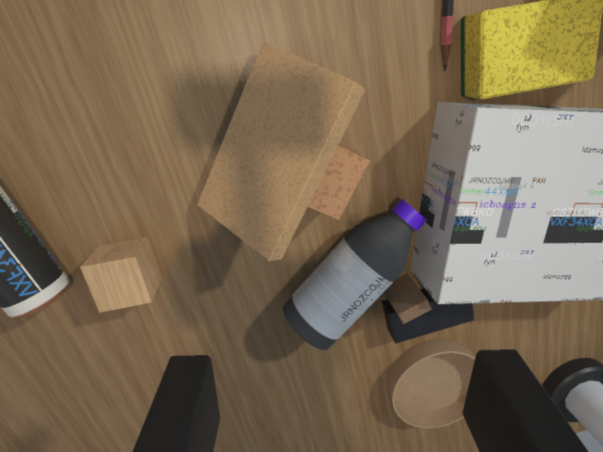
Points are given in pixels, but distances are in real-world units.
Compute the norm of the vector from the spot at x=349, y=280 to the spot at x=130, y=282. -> 7.4 inches.
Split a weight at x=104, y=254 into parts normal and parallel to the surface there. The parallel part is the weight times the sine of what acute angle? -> 90°.
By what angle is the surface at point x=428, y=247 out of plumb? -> 0°.
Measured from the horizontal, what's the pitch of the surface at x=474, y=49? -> 90°.
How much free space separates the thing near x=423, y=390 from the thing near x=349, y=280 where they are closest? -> 4.1 inches.
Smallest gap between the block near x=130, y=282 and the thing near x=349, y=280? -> 4.7 inches.
